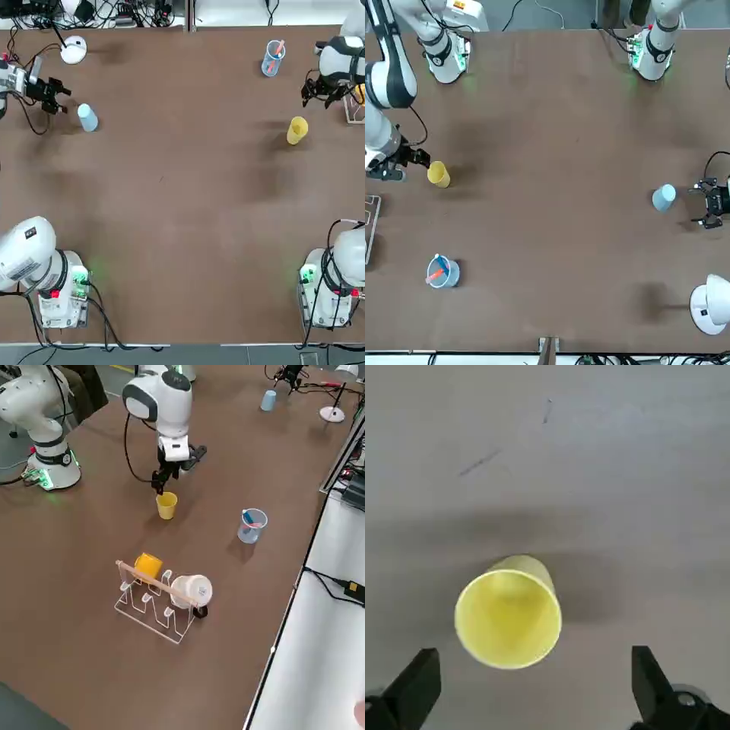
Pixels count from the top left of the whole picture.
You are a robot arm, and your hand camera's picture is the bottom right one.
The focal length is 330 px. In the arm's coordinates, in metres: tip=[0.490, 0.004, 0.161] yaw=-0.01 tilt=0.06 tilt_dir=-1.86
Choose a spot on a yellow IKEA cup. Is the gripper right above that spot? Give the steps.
Yellow IKEA cup: pixel (509, 617)
Going straight down, the gripper lands at: (547, 586)
Offset right in the image ~ -0.037 m
Offset up in the image ~ -0.043 m
Image right, in the arm's axes = (cos(yaw), sin(yaw)) = (cos(-0.01), sin(-0.01)) = (1.000, -0.010)
Image up, in the arm's axes = (-sin(yaw), cos(yaw)) = (0.010, 1.000)
Move = offset right * image right + offset up * image up = -0.037 * (1.000, -0.010) + (-0.043) * (0.010, 1.000) = (-0.037, -0.043) m
Goal = tip + move = (0.490, 0.004) + (-0.037, -0.043) = (0.453, -0.039) m
Length of the move = sqrt((-0.037)**2 + (-0.043)**2) = 0.057 m
Lined up (within 0.02 m)? 0.057 >= 0.02, so no
